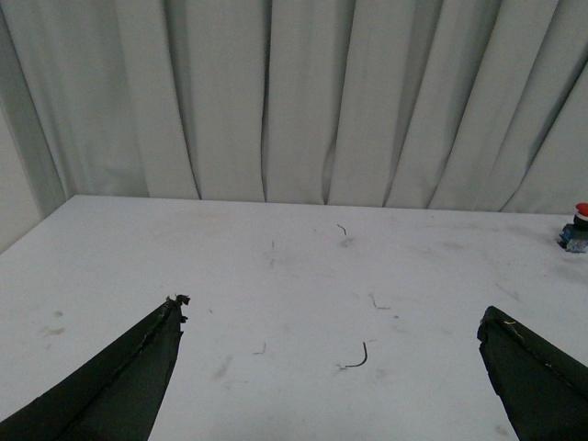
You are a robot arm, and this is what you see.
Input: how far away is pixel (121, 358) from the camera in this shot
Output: 2.9 in
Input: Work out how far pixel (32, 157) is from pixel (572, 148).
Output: 35.4 in
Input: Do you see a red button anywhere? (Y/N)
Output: Y
